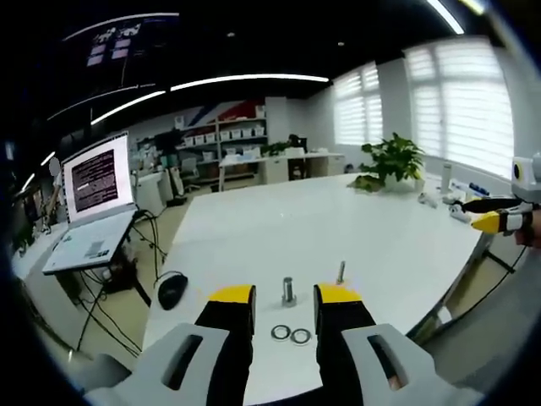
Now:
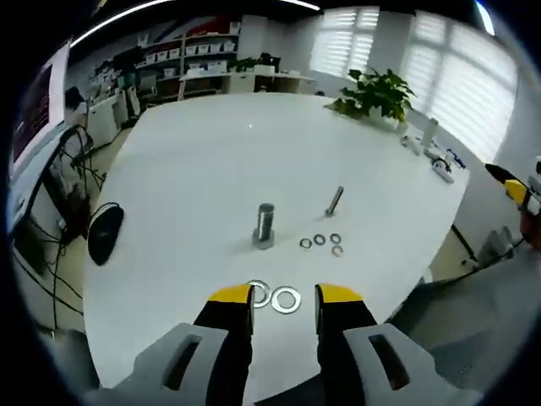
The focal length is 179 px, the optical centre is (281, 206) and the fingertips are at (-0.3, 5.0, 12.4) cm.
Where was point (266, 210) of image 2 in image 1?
[287, 281]
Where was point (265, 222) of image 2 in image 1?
[288, 289]
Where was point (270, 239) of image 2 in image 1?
[294, 300]
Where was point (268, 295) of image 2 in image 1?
[289, 334]
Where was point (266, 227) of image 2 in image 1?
[289, 292]
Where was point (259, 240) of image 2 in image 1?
[286, 301]
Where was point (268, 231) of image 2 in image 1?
[291, 295]
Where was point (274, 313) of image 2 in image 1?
[292, 346]
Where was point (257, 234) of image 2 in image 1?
[284, 297]
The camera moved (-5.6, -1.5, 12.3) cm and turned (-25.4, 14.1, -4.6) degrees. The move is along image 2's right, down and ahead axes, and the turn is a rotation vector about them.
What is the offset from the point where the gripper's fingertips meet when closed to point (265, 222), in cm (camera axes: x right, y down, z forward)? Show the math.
In image 1: (288, 289)
Lens distortion: small
Corrected for the turn = (288, 289) rotated by (25.4, -14.1, 4.6) degrees = (241, 203)
Shift in x = 241 - 265 = -24 px
Pixels from centre = 241 - 281 = -40 px
Depth = (focal length * move right - pixels from centre * move ahead) / shift = (179 * (-5.6) - (-40) * 12.3) / (-24) = (-1002.4 - (-492)) / (-24) = -510.4 / (-24) = 21.3 cm
Right of the camera = (x - centre x) * depth / focal length = (265 - 281) * 21.3 / 179 = -1.9 cm
Down from the camera = (y - centre y) * depth / focal length = (222 - 206) * 21.3 / 179 = 1.9 cm
From the fingertips = (right, down, depth) - fingertips = (-1.9, 1.9, 21.3) - (-0.3, 5.0, 12.4) = (-1.6, -3.1, 8.9) cm
Would the fingertips close on that exact spot? no
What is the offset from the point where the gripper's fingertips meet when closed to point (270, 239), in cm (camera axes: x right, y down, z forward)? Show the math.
In image 1: (294, 300)
Lens distortion: too large to triangulate
Estimated depth: about 24.6 cm
Right of the camera: about -1.5 cm
Down from the camera: about 4.7 cm
From the fingertips = (right, down, depth) - fingertips = (-1.5, 4.7, 24.6) - (-0.3, 5.0, 12.4) = (-1.2, -0.3, 12.2) cm
Would the fingertips close on that exact spot? no
